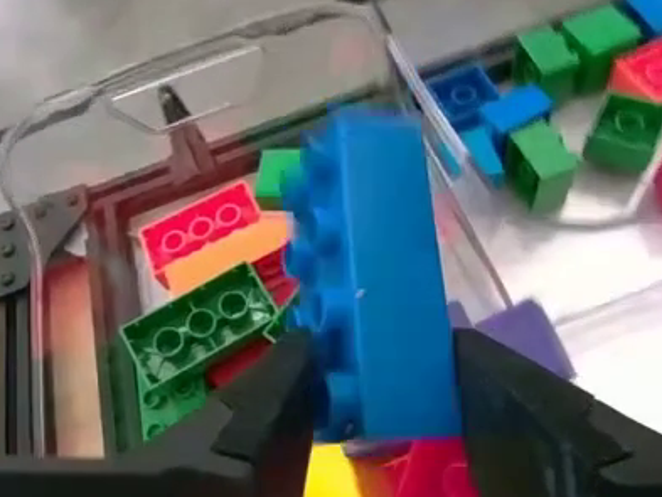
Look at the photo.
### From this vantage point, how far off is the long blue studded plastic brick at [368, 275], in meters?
roughly 0.099 meters

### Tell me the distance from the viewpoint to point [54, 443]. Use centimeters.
roughly 26.5 centimeters

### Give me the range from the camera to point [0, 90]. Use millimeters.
roughly 1885 millimeters

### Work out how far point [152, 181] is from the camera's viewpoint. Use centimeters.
roughly 32.3 centimeters

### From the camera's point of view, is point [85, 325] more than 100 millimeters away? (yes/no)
yes

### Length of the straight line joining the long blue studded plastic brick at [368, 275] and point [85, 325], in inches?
roughly 9.6 inches

